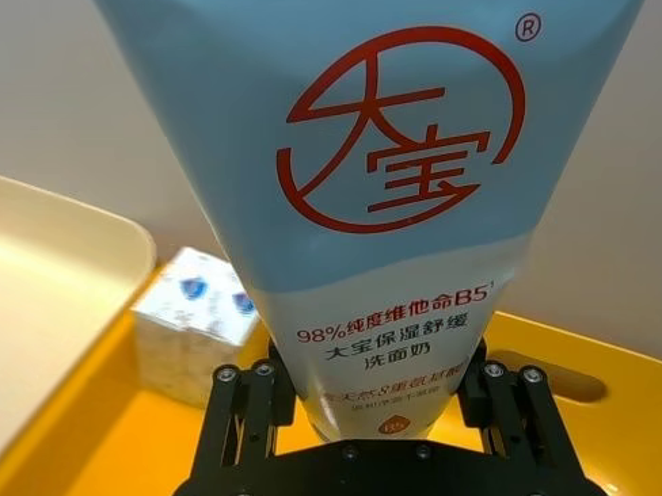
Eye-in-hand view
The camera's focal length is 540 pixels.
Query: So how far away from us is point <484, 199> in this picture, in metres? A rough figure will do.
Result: 0.09 metres
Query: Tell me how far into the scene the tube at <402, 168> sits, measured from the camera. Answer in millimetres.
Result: 78 millimetres
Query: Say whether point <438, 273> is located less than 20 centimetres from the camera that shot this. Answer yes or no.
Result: Yes
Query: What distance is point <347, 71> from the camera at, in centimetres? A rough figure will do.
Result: 6 centimetres
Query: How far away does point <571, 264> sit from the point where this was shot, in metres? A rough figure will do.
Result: 0.30 metres
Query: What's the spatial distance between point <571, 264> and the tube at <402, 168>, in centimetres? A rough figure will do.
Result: 25 centimetres
